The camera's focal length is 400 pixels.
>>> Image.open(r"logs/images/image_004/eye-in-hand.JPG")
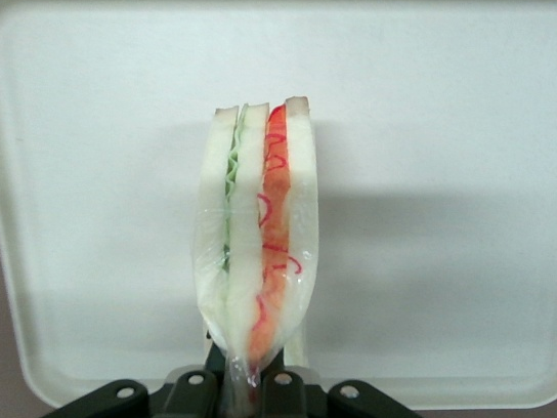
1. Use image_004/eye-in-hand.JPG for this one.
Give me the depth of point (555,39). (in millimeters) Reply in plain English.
I'd estimate 230 mm.
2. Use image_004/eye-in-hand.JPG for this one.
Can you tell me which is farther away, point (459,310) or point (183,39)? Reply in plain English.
Point (459,310) is farther.
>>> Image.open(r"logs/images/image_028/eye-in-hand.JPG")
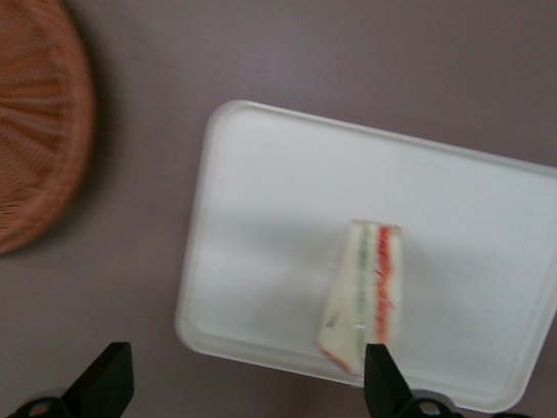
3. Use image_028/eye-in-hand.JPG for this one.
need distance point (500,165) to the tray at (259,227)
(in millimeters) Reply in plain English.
~242 mm
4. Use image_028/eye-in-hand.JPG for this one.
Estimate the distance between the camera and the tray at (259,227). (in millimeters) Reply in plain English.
Approximately 403 mm.
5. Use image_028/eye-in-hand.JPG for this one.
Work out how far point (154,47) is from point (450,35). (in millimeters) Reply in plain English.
Straight line: 274 mm.
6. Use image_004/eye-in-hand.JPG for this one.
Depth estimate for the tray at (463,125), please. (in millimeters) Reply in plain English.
240 mm from the camera.
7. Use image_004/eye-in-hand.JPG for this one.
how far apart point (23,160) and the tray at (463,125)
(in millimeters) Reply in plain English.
About 271 mm.
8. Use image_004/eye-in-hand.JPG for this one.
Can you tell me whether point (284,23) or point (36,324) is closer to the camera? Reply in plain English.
The nearer one is point (284,23).
